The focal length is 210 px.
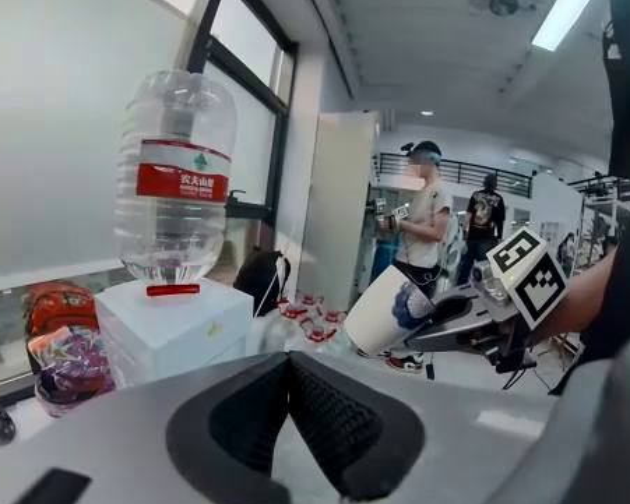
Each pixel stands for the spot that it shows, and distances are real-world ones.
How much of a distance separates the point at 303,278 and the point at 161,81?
4.901 ft

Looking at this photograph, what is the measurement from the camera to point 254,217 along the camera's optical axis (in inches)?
58.54

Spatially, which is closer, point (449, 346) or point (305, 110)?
point (449, 346)

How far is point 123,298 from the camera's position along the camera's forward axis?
349 millimetres

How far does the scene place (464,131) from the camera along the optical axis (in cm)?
523.0

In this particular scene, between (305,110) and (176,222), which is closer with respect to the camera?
(176,222)

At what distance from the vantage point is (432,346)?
0.743 ft

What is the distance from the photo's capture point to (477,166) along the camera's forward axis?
5434 millimetres

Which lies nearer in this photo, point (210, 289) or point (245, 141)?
point (210, 289)

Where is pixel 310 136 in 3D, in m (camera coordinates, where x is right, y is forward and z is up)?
(-0.017, 1.500, 0.895)

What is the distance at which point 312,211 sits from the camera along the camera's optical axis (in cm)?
156.9

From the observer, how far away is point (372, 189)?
1667 mm

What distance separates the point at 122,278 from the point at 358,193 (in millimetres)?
1463

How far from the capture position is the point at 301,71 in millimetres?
1446

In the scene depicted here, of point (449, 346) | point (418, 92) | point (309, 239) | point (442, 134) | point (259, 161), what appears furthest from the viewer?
point (442, 134)

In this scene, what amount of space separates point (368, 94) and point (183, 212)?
3.146m

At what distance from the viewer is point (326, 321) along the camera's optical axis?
1261mm

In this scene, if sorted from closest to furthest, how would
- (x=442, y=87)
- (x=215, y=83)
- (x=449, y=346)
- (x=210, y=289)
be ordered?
(x=449, y=346) → (x=215, y=83) → (x=210, y=289) → (x=442, y=87)

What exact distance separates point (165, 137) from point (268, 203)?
51.71 inches

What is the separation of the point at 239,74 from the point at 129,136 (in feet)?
3.554

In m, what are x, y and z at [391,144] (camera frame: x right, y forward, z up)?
(2.555, 6.281, 3.452)

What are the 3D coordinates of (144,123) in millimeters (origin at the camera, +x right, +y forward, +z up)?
(-293, 262, 227)

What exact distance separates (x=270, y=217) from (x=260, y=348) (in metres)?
0.973
